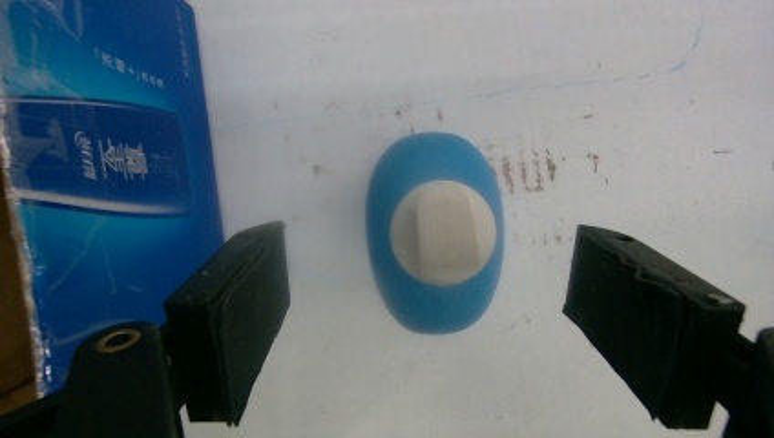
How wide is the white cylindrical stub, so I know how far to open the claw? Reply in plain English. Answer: It measures about 0.031 m.
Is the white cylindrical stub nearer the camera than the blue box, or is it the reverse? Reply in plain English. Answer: That would be the white cylindrical stub.
